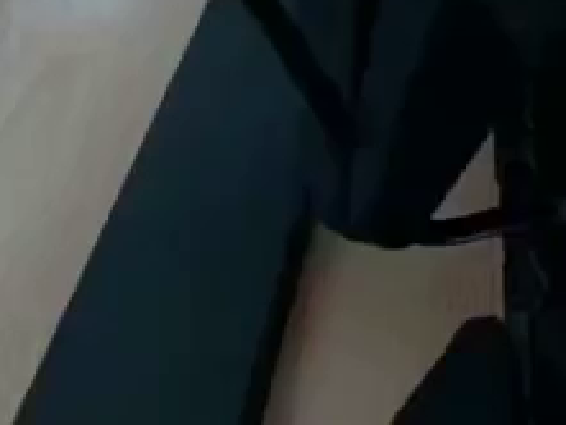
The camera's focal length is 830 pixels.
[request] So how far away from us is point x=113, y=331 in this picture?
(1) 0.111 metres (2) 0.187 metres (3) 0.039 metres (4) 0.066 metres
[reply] 2
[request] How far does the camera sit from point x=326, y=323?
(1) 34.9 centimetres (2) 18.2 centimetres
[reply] 2
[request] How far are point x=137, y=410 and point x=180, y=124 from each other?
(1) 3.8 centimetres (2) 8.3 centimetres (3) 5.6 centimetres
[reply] 2
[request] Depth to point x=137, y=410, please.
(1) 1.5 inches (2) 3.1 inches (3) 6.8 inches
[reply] 3
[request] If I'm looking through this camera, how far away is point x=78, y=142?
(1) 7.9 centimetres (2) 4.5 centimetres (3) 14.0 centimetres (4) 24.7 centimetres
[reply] 4
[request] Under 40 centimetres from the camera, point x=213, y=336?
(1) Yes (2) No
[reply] 1
